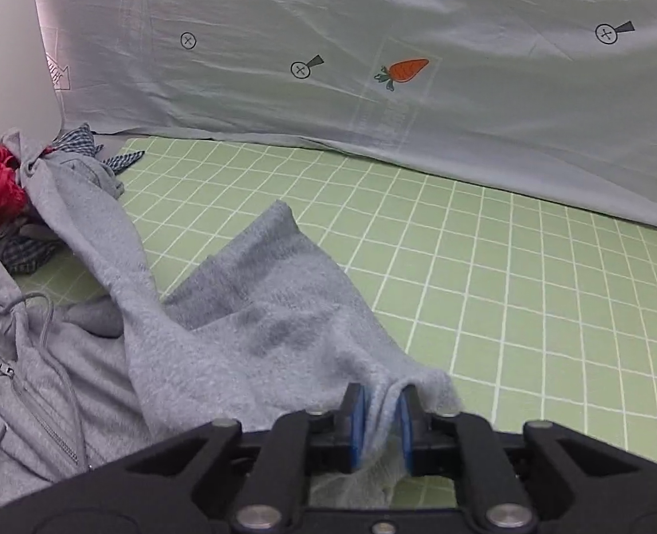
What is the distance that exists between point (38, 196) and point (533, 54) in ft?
1.711

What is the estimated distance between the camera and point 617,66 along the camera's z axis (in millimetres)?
388

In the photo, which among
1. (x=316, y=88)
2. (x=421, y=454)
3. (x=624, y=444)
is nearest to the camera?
(x=421, y=454)

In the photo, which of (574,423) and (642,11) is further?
(642,11)

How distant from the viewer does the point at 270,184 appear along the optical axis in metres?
0.520

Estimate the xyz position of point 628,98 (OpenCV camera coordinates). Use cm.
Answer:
(36.6, -22.0, 40.9)

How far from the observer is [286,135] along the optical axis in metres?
0.599

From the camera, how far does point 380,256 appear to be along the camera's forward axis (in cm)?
41.3

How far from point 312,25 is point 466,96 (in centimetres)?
21.8

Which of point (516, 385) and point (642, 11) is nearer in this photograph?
point (516, 385)

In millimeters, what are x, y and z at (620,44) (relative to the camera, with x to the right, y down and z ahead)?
(333, -274, 370)

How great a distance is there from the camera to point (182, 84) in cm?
60.5

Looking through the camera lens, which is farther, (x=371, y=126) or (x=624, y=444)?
(x=371, y=126)

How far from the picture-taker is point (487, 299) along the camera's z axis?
36.7 cm

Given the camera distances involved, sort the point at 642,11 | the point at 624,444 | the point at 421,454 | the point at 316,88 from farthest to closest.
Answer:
the point at 316,88 → the point at 642,11 → the point at 624,444 → the point at 421,454

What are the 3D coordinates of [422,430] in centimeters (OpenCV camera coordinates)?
(2.2, 3.9, 9.6)

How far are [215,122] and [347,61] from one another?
0.234m

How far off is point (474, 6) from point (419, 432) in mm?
500

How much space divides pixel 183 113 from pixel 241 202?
0.869 ft

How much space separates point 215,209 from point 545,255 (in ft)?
1.214

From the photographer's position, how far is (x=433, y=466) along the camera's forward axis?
88 mm

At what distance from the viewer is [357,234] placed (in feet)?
1.446

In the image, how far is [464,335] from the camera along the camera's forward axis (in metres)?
0.337
